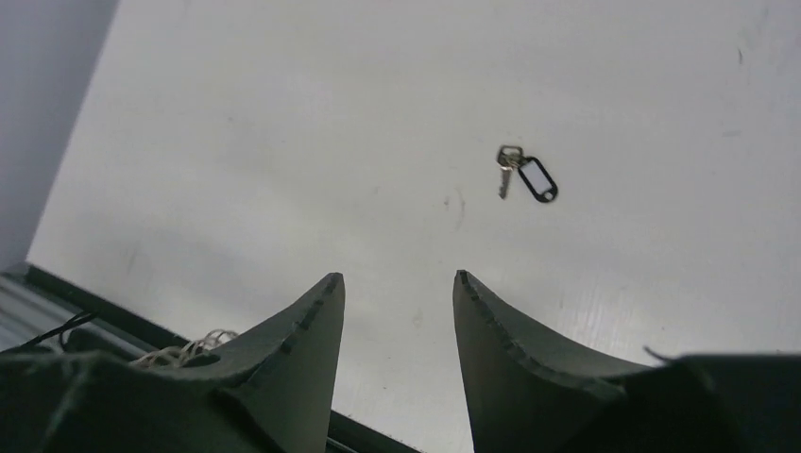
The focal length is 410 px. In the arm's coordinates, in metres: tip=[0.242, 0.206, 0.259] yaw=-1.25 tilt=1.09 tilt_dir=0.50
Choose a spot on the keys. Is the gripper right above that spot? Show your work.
Keys: pixel (508, 172)
Where the gripper would land: (489, 294)
Offset right in the image ≈ 0.024 m
Offset up in the image ≈ 0.115 m
Image right, in the arm's axes = (cos(yaw), sin(yaw)) = (cos(-1.25), sin(-1.25)) = (0.315, -0.949)
Image up, in the arm's axes = (-sin(yaw), cos(yaw)) = (0.949, 0.315)
Move = offset right · image right + offset up · image up = 0.024 · (0.315, -0.949) + 0.115 · (0.949, 0.315) = (0.117, 0.013) m
Goal = tip + move = (0.242, 0.206) + (0.117, 0.013) = (0.359, 0.219) m
Distance to move = √(0.117² + 0.013²) = 0.118 m
Lined up (within 0.02 m)? 0.118 ≥ 0.02, so no
